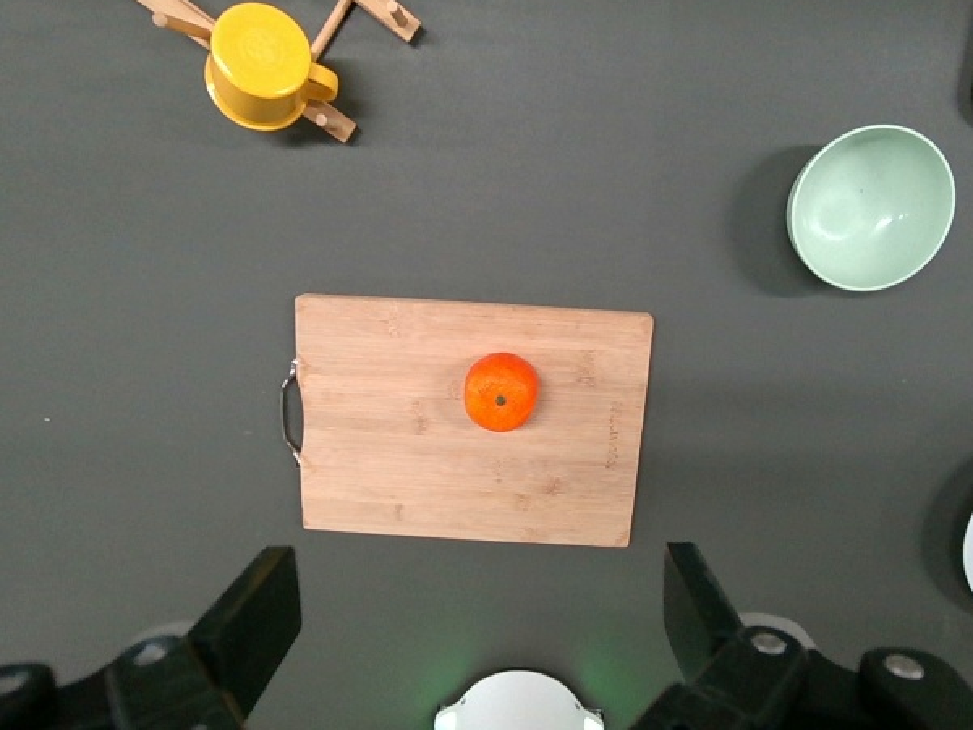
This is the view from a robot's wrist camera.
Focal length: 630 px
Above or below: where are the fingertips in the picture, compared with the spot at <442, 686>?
above
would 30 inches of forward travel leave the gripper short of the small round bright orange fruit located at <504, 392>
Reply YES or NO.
NO
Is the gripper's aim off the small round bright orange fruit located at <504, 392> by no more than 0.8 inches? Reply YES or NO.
YES
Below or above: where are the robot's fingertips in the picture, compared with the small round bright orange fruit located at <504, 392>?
below
